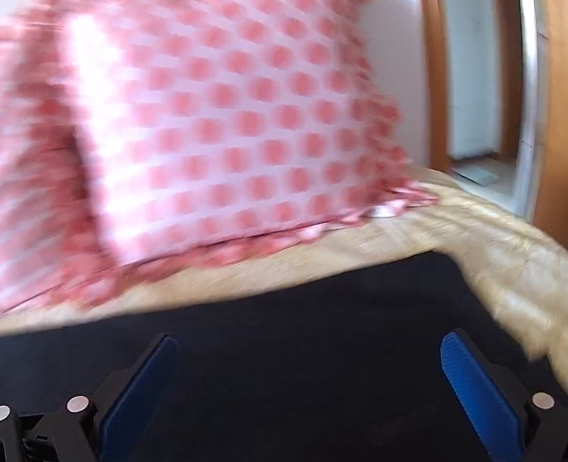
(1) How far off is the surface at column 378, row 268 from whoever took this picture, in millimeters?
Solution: 313 millimeters
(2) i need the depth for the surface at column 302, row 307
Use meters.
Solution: 0.285 meters
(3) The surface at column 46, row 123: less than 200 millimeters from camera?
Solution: no
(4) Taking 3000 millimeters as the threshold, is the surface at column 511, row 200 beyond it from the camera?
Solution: no
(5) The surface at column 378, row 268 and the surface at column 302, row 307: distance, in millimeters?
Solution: 88 millimeters
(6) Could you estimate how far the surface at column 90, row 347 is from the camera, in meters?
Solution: 0.278 meters
